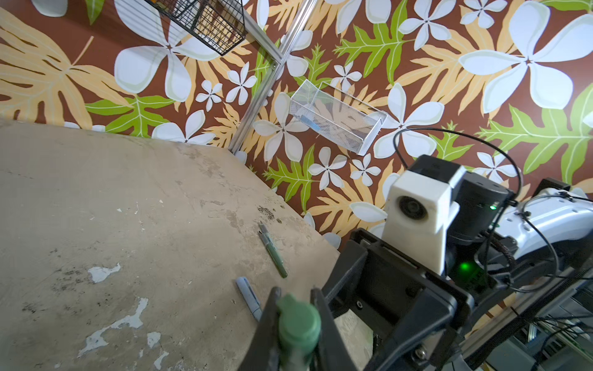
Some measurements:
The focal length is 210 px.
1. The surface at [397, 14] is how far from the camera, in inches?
25.4
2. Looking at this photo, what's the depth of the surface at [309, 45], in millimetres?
765
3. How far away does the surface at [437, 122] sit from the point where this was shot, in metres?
0.616
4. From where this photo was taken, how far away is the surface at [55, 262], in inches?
9.1
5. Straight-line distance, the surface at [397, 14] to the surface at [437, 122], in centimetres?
33.9
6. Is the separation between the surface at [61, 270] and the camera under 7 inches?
nope
